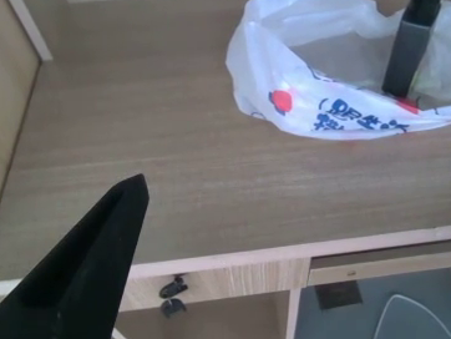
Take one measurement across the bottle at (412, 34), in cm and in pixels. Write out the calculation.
Physical size ≈ 3.6 cm
Edges: (397, 29), (429, 40)
Apparent size = √((429 − 397)² + (40 − 29)²) = 34 px
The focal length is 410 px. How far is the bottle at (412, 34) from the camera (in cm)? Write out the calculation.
Distance from the camera = focal length × physical size ÷ apparent size = 410 × 3.6 ÷ 34 = 43.4 cm
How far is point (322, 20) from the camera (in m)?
0.52
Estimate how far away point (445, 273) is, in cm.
114.1
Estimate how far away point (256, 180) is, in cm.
43.5
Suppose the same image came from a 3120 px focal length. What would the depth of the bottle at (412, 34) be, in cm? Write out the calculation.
Distance from the camera = focal length × physical size ÷ apparent size = 3120 × 3.6 ÷ 34 = 330.4 cm
